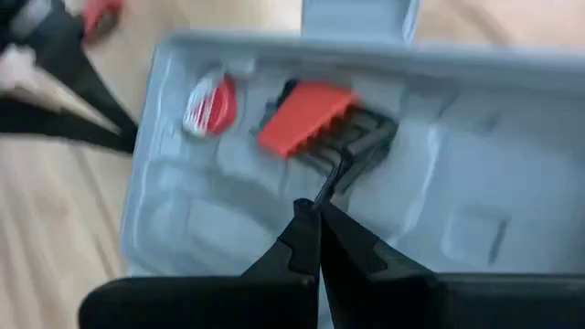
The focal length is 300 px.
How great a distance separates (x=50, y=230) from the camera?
0.792 feet

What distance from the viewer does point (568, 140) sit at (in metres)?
0.091

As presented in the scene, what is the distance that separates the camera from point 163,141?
159mm

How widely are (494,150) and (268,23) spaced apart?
11.5 centimetres

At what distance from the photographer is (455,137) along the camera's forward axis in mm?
104

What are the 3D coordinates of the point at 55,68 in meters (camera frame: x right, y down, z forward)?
(-0.101, -0.042, 0.125)

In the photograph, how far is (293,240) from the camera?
72 millimetres

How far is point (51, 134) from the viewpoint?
0.137 m

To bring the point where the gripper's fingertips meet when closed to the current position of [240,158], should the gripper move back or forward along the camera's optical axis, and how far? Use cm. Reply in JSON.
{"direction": "forward", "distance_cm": 3.4}

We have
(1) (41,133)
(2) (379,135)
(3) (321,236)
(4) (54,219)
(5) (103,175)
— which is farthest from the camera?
(4) (54,219)

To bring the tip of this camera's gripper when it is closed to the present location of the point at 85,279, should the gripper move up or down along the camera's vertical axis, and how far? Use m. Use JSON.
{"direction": "down", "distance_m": 0.065}

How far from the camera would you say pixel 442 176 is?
0.106 m

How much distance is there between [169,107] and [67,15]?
0.184ft

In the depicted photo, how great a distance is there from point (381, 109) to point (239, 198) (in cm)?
7.7

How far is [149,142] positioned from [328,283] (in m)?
0.122

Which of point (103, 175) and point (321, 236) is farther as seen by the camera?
point (103, 175)

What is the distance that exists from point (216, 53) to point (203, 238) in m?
0.093

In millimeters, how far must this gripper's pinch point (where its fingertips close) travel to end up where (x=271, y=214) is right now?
33

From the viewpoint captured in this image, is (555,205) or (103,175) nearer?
(555,205)

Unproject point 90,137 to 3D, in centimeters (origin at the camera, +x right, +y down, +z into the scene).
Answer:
(-10.2, -1.4, 14.8)

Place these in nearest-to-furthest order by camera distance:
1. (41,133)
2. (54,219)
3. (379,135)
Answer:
(379,135)
(41,133)
(54,219)

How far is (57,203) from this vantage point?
238mm

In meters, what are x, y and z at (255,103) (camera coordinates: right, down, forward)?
(-0.017, -0.029, 0.140)

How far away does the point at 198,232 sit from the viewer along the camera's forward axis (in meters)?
0.155

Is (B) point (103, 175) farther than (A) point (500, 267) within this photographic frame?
Yes

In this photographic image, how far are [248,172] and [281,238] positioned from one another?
0.071m

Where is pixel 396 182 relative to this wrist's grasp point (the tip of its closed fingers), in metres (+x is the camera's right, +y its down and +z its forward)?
(0.029, -0.012, 0.003)
